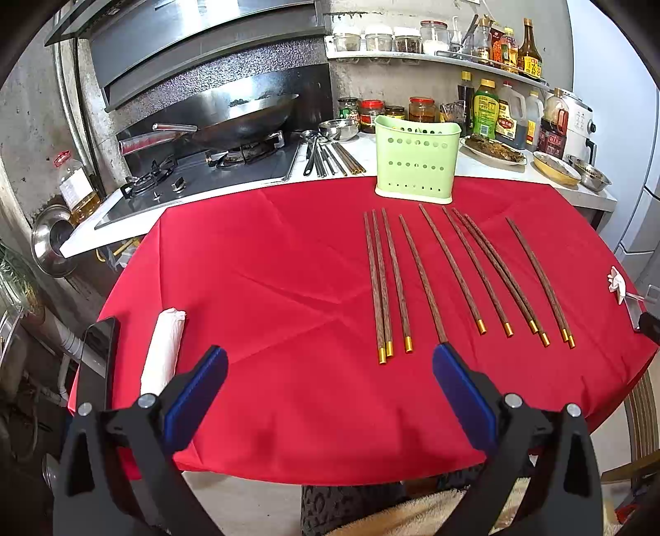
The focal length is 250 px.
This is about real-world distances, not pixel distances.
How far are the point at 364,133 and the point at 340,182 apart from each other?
1.327 ft

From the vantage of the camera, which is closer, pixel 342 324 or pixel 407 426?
pixel 407 426

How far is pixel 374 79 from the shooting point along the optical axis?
652 millimetres

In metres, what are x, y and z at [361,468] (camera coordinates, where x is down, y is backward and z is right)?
(0.155, -0.163, 0.026)

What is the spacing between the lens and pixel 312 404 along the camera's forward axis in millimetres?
207

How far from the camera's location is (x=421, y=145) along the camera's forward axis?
0.341 metres

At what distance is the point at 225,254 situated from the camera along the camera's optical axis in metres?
0.365

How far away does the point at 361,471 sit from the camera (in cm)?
16.1

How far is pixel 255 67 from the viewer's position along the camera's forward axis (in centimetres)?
60.5

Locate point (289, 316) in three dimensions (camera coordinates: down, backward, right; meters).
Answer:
(0.043, -0.276, -0.044)

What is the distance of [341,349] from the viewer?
24.4 centimetres

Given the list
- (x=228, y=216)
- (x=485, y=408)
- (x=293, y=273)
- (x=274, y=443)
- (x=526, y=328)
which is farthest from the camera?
(x=228, y=216)

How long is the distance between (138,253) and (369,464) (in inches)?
20.49

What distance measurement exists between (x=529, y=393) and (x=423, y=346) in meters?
0.131

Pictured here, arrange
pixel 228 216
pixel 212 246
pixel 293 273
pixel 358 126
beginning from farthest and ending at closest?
pixel 358 126
pixel 228 216
pixel 212 246
pixel 293 273

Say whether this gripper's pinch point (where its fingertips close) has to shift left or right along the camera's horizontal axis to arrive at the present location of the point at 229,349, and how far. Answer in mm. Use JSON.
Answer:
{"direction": "left", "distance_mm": 108}

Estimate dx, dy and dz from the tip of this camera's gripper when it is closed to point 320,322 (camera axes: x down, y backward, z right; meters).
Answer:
(0.012, -0.137, -0.009)

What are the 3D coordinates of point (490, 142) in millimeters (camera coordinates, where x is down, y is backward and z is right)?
(-423, -595, 504)

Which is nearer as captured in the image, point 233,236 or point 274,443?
point 274,443

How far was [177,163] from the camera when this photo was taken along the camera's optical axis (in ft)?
2.417

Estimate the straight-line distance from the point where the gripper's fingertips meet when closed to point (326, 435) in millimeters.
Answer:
113

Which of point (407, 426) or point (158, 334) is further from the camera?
point (158, 334)

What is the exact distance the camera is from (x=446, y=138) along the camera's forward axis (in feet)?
1.044

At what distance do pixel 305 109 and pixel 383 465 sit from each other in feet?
3.083

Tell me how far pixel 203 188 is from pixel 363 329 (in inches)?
21.02

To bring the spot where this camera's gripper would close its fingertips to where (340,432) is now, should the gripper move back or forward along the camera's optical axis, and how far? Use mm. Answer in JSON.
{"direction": "forward", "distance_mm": 57}

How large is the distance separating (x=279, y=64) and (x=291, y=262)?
74.4 cm
